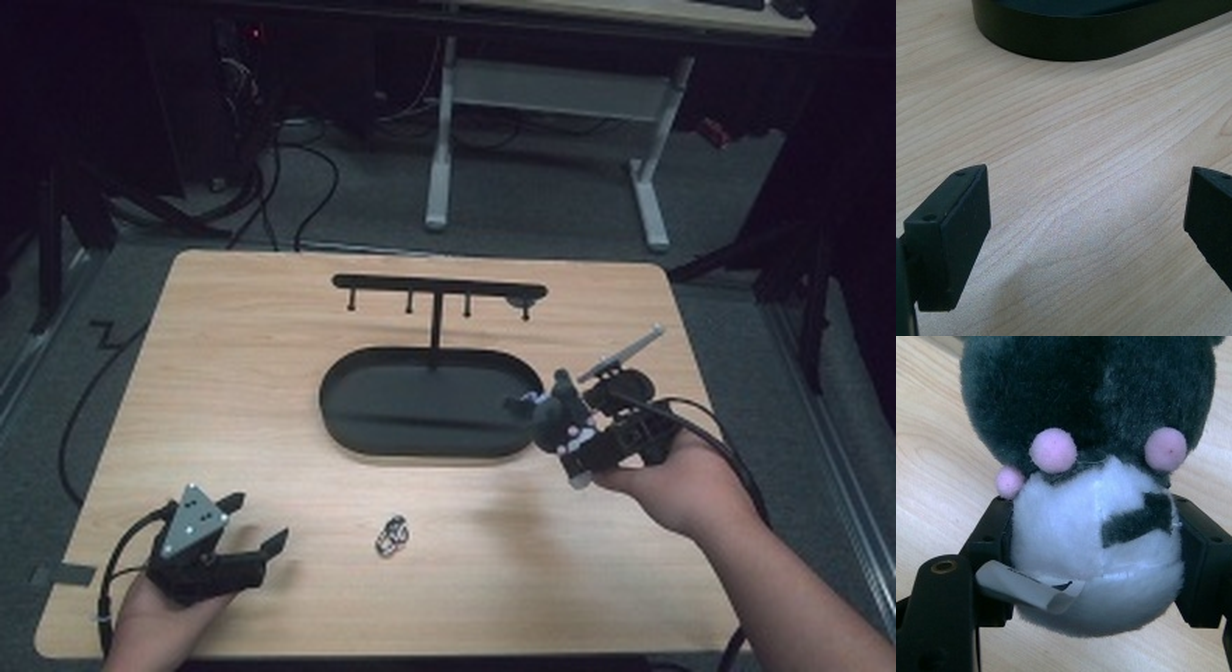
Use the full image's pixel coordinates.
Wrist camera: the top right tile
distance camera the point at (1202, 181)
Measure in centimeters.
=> That's 9.0 cm.
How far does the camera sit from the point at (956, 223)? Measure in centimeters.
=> Around 7.2 cm.
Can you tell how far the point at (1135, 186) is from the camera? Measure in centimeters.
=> Somewhere near 14.7 cm.
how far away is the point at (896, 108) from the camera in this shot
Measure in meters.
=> Around 0.178 m.
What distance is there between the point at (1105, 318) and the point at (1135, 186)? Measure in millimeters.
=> Close to 62 mm.
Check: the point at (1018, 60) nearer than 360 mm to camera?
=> yes
